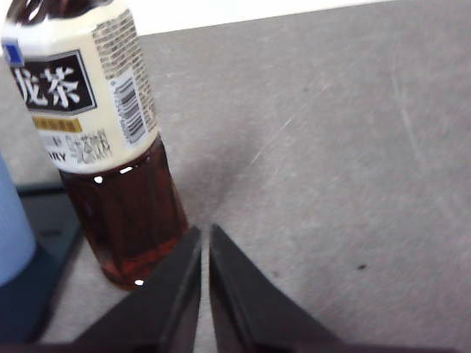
Hey, if someone wanted to slide the dark tea bottle so it lines up with the gripper, would they push it right or left in the photo?
1: left 2: right
Answer:
2
which way from the black tray seen at (9, 313) are the jaws in the image, right or left?
1: left 2: right
Answer:
2
Would carrying the dark tea bottle to the black tray seen at (9, 313) move it farther from the camera or closer to the camera?
1: closer 2: farther
Answer:
2
Which vertical direction in the image should the gripper move in to line up with the dark tea bottle?
1: down 2: up
Answer:
2
